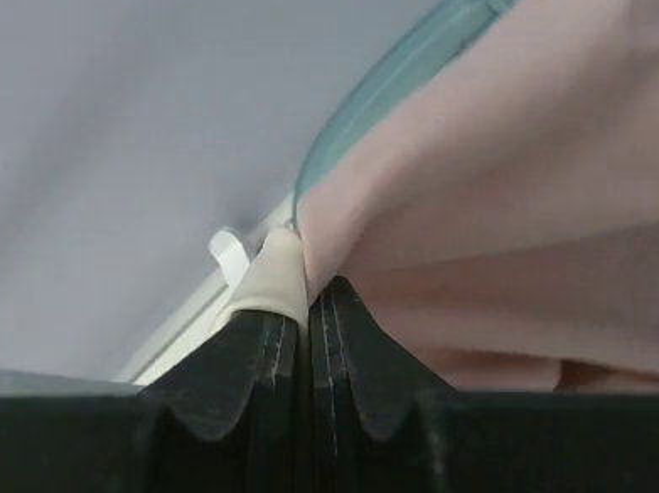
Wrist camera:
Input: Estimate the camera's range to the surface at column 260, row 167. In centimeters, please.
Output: about 57.0 centimeters
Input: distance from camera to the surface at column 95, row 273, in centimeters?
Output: about 56.7 centimeters
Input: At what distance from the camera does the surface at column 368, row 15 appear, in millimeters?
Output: about 509 millimeters
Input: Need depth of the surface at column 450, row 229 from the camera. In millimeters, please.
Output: about 149 millimeters
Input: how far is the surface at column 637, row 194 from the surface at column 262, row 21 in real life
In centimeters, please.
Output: about 35.9 centimeters
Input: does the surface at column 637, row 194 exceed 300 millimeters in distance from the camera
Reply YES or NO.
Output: NO
